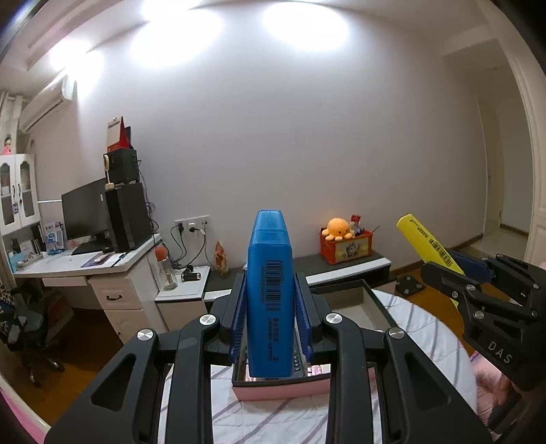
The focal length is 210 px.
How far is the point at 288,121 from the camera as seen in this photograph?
4.080 ft

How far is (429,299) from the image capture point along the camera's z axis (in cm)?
117.8

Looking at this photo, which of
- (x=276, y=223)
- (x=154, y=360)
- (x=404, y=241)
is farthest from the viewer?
(x=404, y=241)

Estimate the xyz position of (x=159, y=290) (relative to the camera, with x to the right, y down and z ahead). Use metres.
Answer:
(-0.649, 0.395, 1.104)

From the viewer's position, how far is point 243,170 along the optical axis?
4.223 ft

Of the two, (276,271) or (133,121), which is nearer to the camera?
(276,271)

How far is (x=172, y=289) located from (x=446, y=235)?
8.353ft

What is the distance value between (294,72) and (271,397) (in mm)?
1602

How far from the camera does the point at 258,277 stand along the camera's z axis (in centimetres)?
10.3

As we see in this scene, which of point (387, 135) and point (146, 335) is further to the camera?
point (387, 135)

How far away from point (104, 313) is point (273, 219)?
2159 mm

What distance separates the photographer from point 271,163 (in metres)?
1.30

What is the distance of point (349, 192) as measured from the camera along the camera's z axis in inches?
55.28

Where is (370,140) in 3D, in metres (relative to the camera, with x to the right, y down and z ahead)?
(0.760, -0.617, 1.335)

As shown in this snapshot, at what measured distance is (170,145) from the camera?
1187 mm

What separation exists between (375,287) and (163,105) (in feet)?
5.90

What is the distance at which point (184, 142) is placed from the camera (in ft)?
3.92

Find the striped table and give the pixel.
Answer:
(273, 420)
